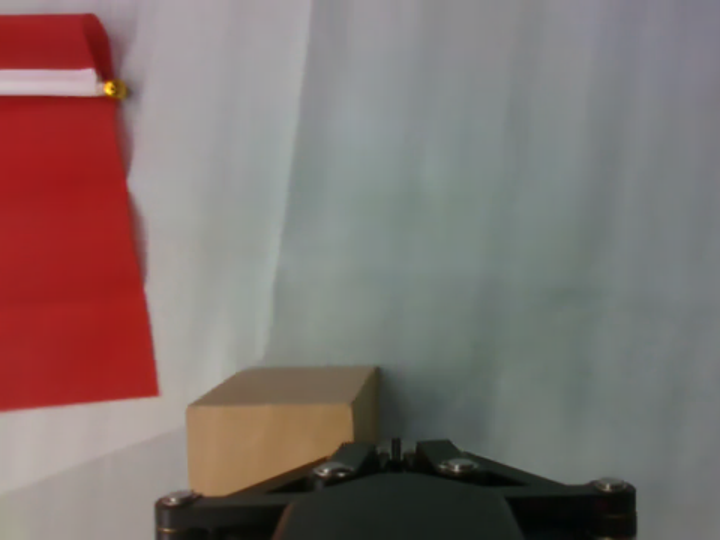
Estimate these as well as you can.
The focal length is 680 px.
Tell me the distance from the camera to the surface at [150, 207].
~0.293 m
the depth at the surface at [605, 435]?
~0.276 m
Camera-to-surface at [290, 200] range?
~0.286 m
